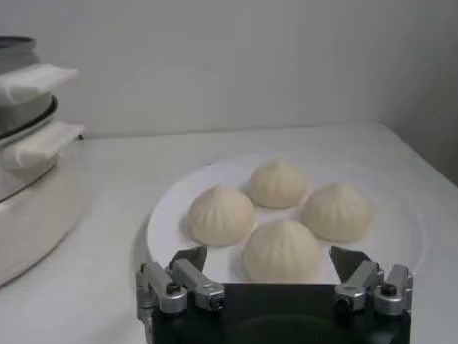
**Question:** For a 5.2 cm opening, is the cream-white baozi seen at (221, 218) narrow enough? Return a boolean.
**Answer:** False

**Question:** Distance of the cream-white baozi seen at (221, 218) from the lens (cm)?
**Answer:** 35.9 cm.

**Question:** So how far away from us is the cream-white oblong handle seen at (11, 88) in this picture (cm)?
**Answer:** 27.3 cm.

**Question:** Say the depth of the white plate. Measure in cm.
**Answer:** 38.1 cm.

